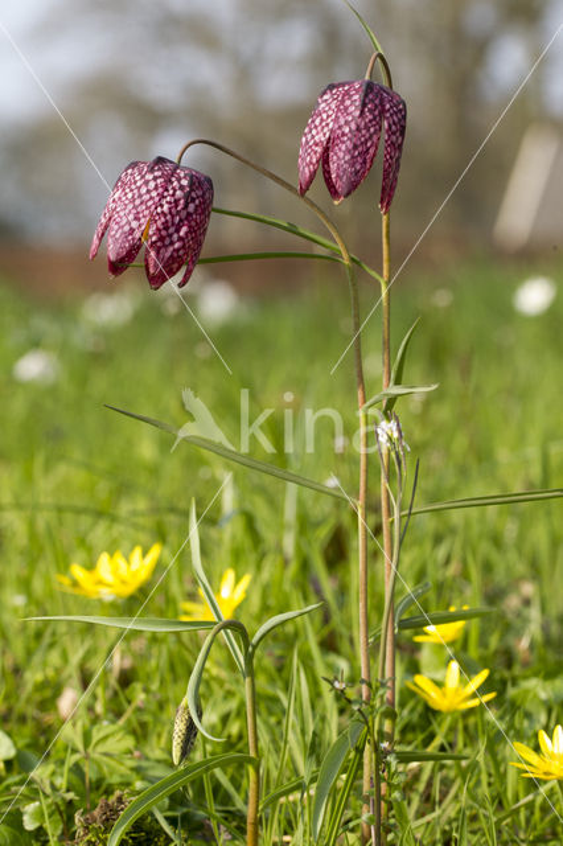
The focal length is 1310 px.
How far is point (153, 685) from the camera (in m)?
0.507
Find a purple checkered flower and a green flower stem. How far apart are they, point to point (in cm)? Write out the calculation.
Purple checkered flower: at (156, 220), depth ≈ 37.7 cm
Green flower stem: at (362, 440), depth ≈ 38.8 cm
Difference in the image plane ≈ 8.7 cm
Depth difference = 38.8 - 37.7 = 1.1 cm
Distance = sqrt(difference in the image plane^2 + depth difference^2) = sqrt(8.7^2 + 1.1^2) = 8.8 cm
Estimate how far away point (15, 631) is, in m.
0.568
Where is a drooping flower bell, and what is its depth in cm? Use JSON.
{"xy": [353, 138], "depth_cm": 36.7}
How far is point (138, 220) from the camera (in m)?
0.376
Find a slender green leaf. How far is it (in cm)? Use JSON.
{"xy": [238, 458], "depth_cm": 37.2}
